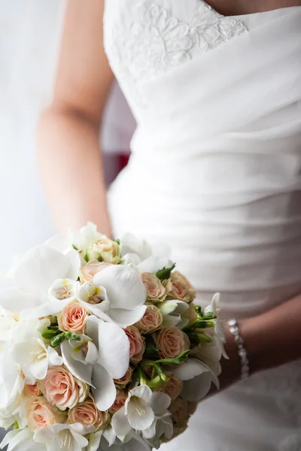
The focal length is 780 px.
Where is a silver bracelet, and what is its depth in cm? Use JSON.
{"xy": [241, 349], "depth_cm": 87.7}
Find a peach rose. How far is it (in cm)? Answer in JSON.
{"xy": [63, 388], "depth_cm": 65.2}
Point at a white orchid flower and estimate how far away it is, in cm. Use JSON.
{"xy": [98, 359], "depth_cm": 65.9}
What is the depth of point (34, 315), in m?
0.66
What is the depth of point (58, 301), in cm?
66.2
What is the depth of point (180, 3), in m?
0.89
